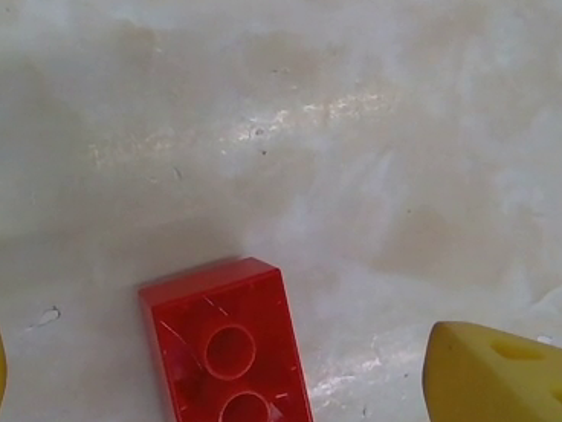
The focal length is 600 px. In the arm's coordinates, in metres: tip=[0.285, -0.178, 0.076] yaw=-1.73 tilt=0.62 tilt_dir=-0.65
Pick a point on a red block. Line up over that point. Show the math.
Red block: at (217, 323)
Going straight down, the gripper lands at: (150, 296)
Offset right in the image ≈ 0.015 m
Offset up in the image ≈ -0.006 m
Image right, in the arm's axes = (cos(yaw), sin(yaw)) = (cos(-1.73), sin(-1.73)) = (-0.159, -0.987)
Image up, in the arm's axes = (-sin(yaw), cos(yaw)) = (0.987, -0.159)
Move = offset right × image right + offset up × image up = 0.015 × (-0.159, -0.987) + (-0.006) × (0.987, -0.159) = (-0.008, -0.014) m
Goal = tip + move = (0.285, -0.178) + (-0.008, -0.014) = (0.277, -0.192) m
Distance to move = √((-0.008)² + (-0.014)²) = 0.016 m
Lined up to begin with (within 0.02 m)? 0.016 < 0.02, so yes
